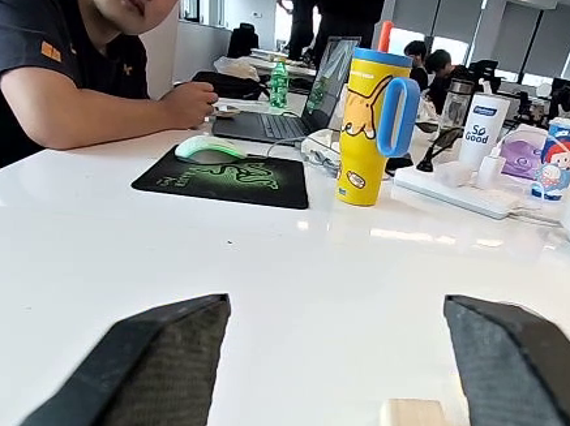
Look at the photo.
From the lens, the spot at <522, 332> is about 63 mm away.
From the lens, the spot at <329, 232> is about 503 mm away.
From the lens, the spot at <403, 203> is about 652 mm away.
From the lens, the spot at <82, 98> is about 714 mm away.
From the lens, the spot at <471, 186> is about 694 mm away.
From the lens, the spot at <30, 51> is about 707 mm away.
